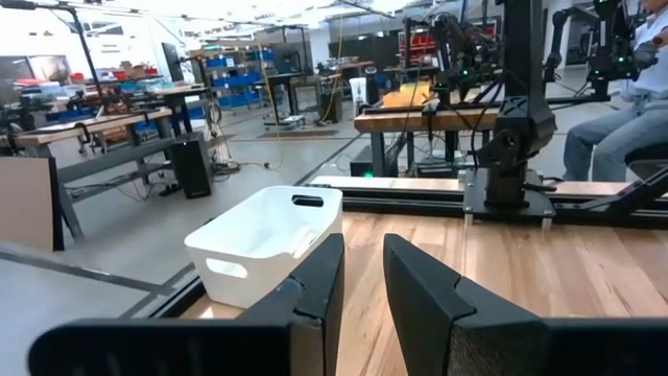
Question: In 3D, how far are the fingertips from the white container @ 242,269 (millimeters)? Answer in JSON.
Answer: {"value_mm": 300}

